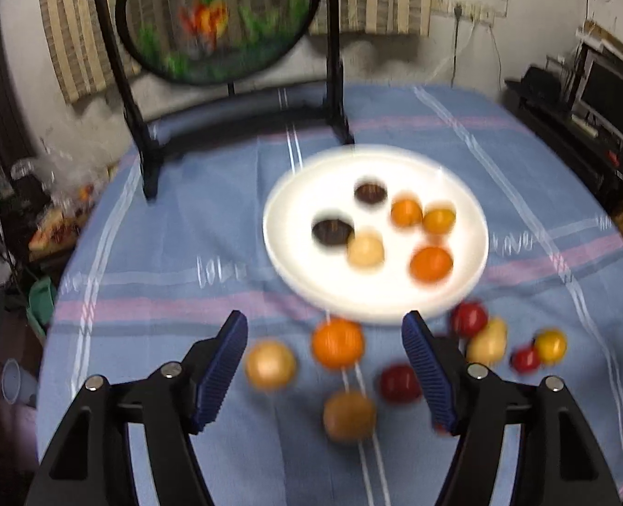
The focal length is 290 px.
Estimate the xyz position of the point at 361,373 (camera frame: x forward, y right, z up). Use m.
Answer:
(0.237, 0.044, -0.109)

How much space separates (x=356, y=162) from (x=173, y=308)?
0.301 metres

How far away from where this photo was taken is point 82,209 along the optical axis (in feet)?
2.703

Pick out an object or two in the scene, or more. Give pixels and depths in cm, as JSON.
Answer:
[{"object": "black stand", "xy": [217, 12], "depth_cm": 27.5}, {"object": "white plate", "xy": [287, 243], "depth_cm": 30.9}]

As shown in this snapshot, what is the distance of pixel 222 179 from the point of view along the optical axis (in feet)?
1.332

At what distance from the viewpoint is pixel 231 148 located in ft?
1.518

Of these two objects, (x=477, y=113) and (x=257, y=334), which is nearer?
(x=257, y=334)

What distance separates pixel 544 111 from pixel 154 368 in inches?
57.20

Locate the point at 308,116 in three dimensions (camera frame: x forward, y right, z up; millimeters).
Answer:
(447, -6, 233)

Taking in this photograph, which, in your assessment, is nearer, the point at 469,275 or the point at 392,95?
the point at 469,275

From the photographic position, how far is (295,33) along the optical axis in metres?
0.329

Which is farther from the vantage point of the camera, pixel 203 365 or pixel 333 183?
pixel 333 183

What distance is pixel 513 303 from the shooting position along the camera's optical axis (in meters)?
0.248

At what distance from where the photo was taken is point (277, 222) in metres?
0.318

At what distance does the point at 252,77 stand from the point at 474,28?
3.610 ft

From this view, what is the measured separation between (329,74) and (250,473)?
1.734 feet

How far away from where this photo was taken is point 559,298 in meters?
0.244

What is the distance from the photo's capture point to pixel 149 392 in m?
0.064
